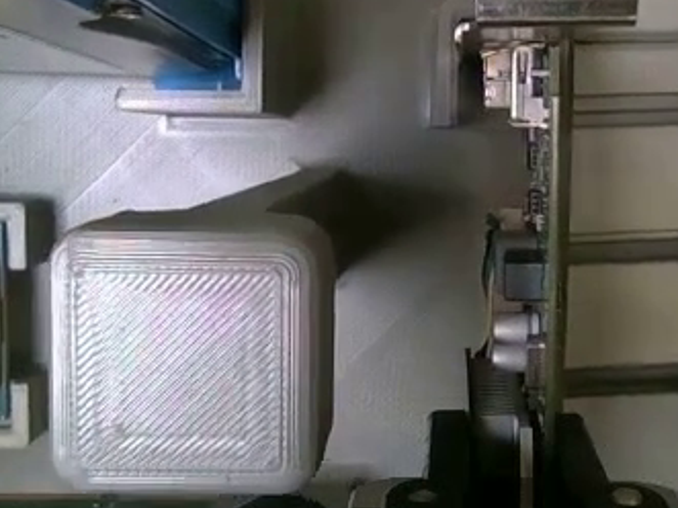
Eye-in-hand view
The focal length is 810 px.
1. Quick one: depth of the spot at (300, 15)? In mm, please. Answer in JSON.
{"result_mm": 217}
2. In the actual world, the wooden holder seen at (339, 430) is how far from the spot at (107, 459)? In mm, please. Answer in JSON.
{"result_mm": null}
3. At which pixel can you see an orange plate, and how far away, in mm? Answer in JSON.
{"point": null, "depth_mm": null}
